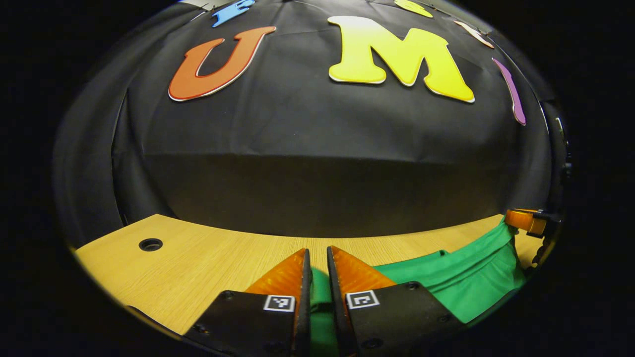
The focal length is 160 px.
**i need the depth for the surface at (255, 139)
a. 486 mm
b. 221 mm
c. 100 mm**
b.

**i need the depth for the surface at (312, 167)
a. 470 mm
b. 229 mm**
b.

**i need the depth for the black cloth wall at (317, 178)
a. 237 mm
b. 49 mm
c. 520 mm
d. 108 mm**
a.

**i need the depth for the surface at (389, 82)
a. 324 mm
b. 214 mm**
b.

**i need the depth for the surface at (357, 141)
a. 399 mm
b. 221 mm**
b.

